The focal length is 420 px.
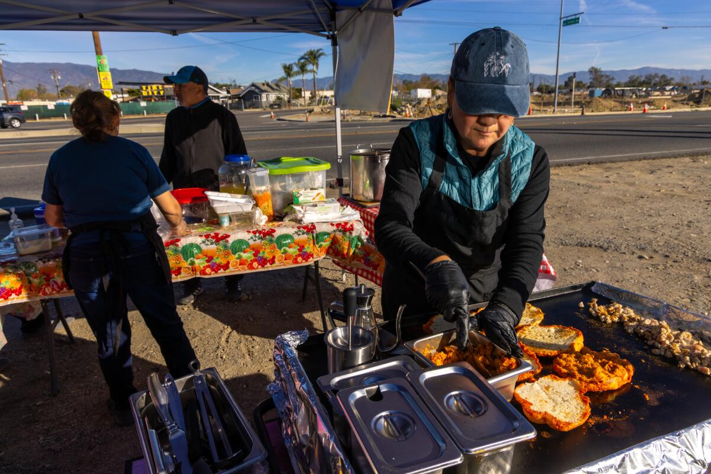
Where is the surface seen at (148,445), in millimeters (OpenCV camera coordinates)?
(-550, 553, 1120)

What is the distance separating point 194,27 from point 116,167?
338 centimetres

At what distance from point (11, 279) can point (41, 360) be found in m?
1.16

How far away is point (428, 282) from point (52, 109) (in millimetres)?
51102

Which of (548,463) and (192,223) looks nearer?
(548,463)

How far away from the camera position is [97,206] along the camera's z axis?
7.43 ft

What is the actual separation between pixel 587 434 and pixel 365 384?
27.0 inches

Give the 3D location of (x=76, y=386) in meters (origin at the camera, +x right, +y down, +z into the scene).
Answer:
(-2.04, 1.09, 3.08)

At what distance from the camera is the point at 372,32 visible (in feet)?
13.3

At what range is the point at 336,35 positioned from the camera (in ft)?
15.1

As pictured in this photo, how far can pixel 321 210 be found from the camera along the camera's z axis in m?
3.20

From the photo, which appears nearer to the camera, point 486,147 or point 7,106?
point 486,147

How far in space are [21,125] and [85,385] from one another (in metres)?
33.4

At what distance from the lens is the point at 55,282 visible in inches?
105

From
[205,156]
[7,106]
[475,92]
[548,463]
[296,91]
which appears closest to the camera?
[548,463]

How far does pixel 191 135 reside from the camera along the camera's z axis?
12.5ft

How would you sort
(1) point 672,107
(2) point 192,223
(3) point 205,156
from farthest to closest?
(1) point 672,107
(3) point 205,156
(2) point 192,223

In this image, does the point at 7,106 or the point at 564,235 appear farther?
the point at 7,106

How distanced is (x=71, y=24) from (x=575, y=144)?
13208 millimetres

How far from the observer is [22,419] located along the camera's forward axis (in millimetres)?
2775

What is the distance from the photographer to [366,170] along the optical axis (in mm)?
3463

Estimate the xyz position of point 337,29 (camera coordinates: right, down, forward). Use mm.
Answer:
(-196, -2245, 4574)

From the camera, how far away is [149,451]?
3.59 feet
